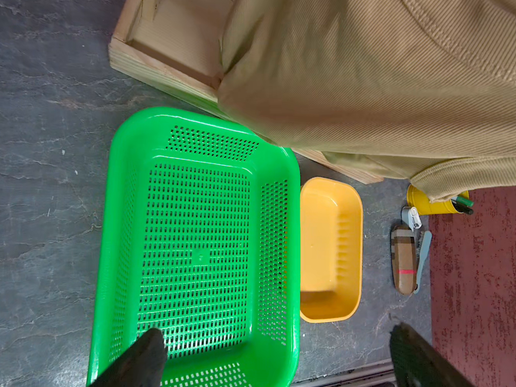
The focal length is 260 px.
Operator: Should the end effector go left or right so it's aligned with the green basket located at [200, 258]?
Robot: Left
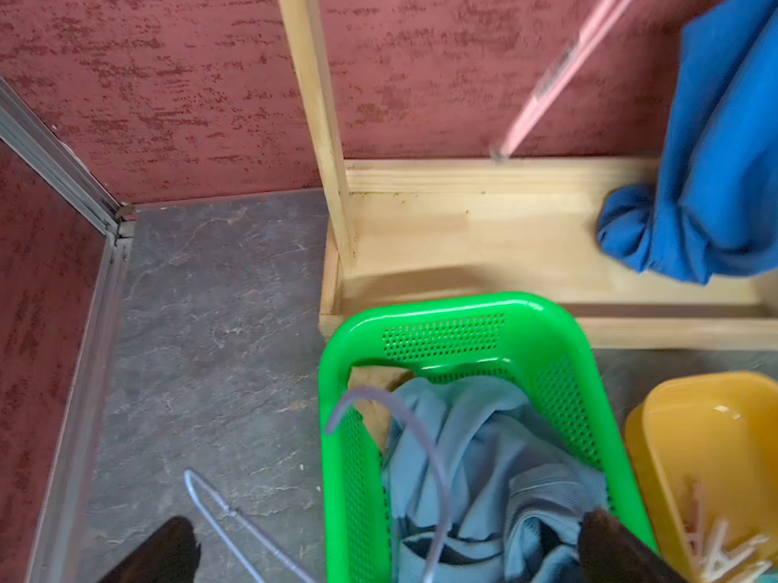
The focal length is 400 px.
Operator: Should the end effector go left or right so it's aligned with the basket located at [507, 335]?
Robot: Right
